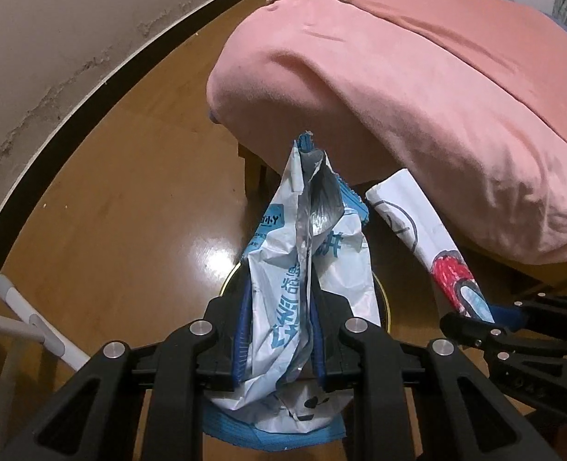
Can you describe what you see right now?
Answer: I see a crumpled shiny wrapper between black gripper fingers, above a brown floor near furniture draped in pink cloth.
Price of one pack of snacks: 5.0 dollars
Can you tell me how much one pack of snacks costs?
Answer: 5.0 dollars
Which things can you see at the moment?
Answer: I can see black gripper fingers, a blue and white wrapper, a white and red packet, pink cloth, a brown floor and a grey wall.
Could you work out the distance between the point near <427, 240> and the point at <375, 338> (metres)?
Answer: 0.134
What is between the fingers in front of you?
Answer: A crumpled blue and white wrapper
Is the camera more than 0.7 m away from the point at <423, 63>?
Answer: no
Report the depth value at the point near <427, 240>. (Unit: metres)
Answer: 0.182
